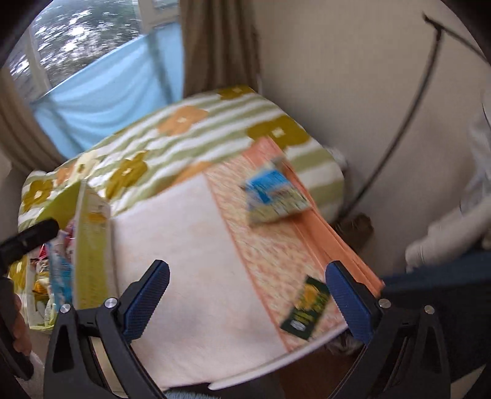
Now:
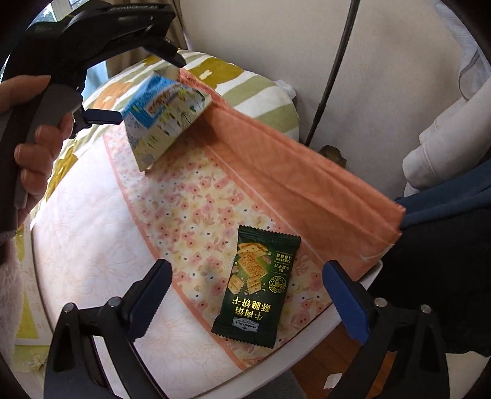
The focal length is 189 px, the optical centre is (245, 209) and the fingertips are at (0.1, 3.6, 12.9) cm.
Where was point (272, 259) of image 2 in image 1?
[319, 294]
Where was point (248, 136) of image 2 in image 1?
[323, 232]
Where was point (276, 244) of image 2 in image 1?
[322, 288]
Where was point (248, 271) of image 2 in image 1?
[306, 298]
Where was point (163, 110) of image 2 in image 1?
[279, 199]
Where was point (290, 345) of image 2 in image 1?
[316, 340]
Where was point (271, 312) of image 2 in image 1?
[312, 321]
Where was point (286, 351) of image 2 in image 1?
[314, 342]
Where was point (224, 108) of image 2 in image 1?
[315, 211]
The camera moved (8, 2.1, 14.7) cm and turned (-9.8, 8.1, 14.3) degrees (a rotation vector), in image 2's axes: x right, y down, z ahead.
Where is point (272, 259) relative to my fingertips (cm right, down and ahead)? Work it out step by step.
In image 1: (319, 294)
Lens distortion: too large to triangulate
Estimated depth ~ 14.7 cm
Right of the camera = (x - centre x) * depth / focal length = (272 - 245) * 14.7 / 189 = 2.1 cm
Down from the camera = (y - centre y) * depth / focal length = (259 - 209) * 14.7 / 189 = 3.9 cm
From the fingertips = (right, down, depth) - fingertips = (2.1, 3.9, 14.7) - (0.1, 3.6, 12.9) = (2.0, 0.3, 1.8) cm
Is that point where the fingertips would close? no
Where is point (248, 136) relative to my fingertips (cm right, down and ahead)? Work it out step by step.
In image 1: (323, 232)
Lens distortion: too large to triangulate
Estimated depth ~ 13.5 cm
Right of the camera ~ 0.2 cm
Down from the camera ~ -5.6 cm
From the fingertips = (right, down, depth) - fingertips = (0.2, -5.6, 13.5) - (0.1, 3.6, 12.9) = (0.1, -9.2, 0.6) cm
Is that point where the fingertips would close? no
